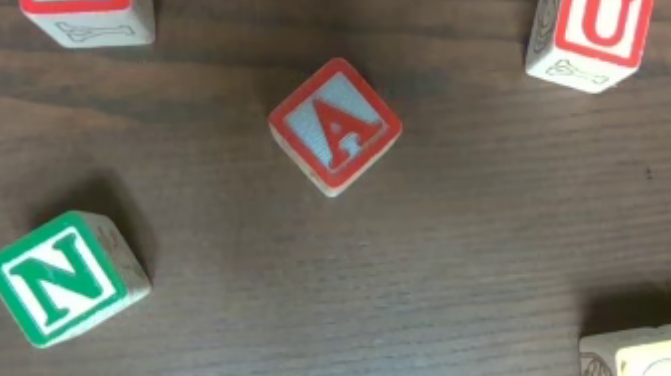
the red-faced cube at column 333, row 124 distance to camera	7.6 in
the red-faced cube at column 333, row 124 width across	1.2 in
